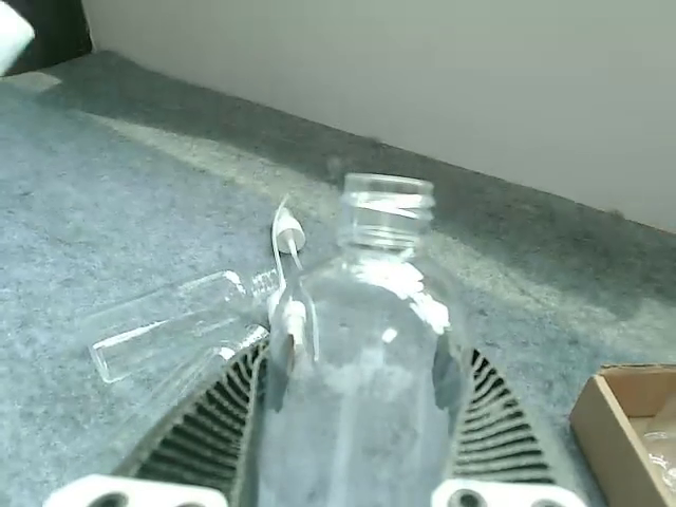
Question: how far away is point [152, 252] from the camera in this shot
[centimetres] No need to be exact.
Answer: About 35 cm.

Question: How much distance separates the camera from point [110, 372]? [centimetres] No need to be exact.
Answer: About 27 cm.

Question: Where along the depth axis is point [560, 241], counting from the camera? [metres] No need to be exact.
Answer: About 0.39 m.

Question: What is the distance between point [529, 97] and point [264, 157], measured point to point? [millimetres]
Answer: About 249 mm.

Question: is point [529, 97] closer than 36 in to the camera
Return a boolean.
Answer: True

